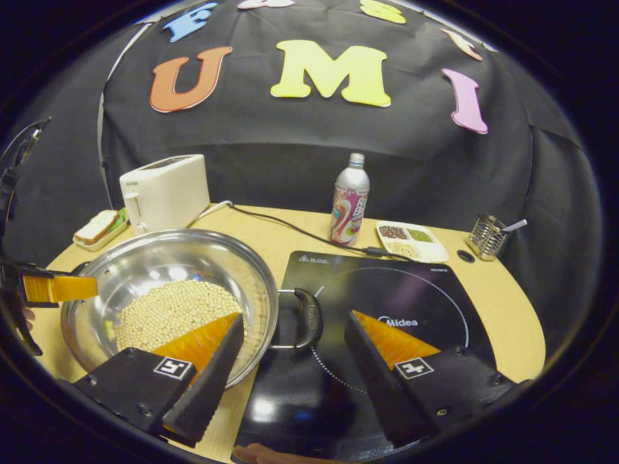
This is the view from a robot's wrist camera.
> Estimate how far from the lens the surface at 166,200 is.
33.1 cm
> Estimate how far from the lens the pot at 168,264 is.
25.2 cm
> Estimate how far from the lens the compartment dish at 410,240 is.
43.3 cm
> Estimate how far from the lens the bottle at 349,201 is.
37.0 cm
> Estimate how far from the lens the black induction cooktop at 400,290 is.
24.6 cm
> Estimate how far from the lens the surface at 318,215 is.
53.9 cm
